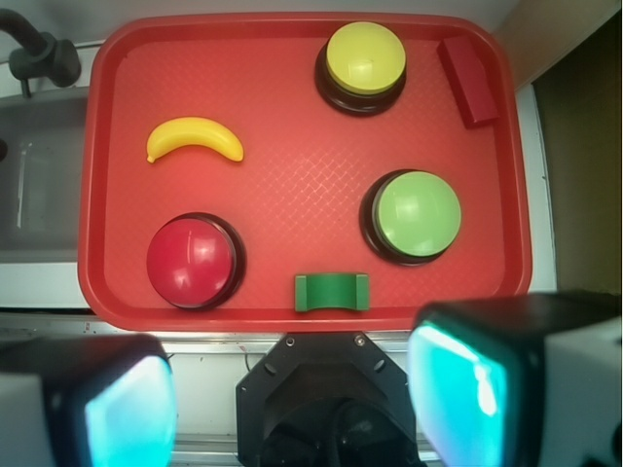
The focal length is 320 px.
Does the green button seen at [418, 214] lie beyond 20 centimetres of the camera? (Y/N)
Answer:
Y
Is it more than 40 centimetres from the camera to the red tray seen at [107, 293]? (Y/N)
Answer:
N
How far would I have to move to get from the yellow button seen at [365, 56] to the red button seen at [190, 260] in a straight line (cm)? No need to be exact.
Answer:
approx. 23 centimetres
